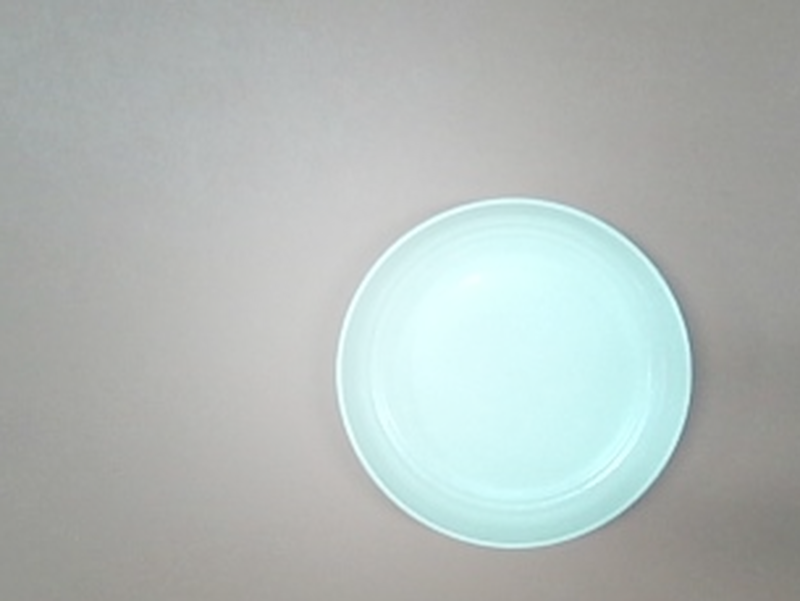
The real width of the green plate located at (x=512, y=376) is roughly 20.0 cm.
